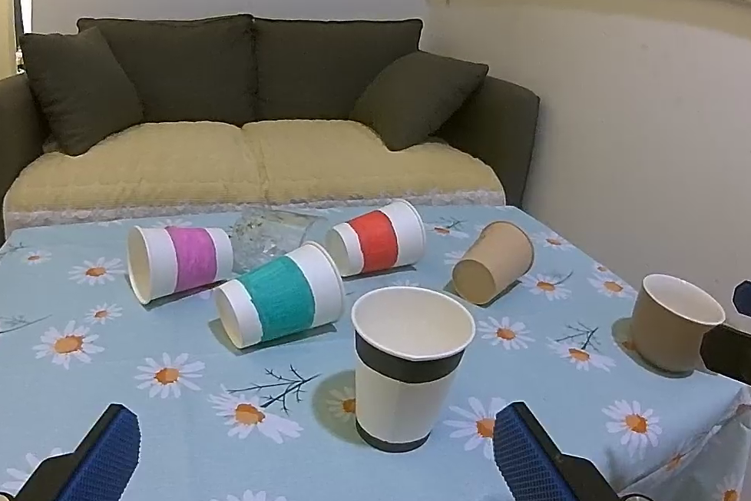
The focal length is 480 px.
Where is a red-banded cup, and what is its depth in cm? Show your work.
Position in the image: (377, 249)
Edges: (366, 213), (388, 270)
Span in the image = √((388 − 366)² + (270 − 213)²) = 61 px
Actual span ≈ 6.4 cm
Depth = focal length × actual span / span in the image = 480 × 6.4 / 61 = 50.4 cm
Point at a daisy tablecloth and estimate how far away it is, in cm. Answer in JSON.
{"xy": [164, 474], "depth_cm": 26.1}
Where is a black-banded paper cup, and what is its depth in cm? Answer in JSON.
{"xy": [411, 366], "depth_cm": 24.7}
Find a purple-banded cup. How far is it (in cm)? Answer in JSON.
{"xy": [180, 263], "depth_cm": 41.4}
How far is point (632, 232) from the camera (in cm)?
79.9
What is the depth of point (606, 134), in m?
0.828
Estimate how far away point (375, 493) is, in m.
0.263
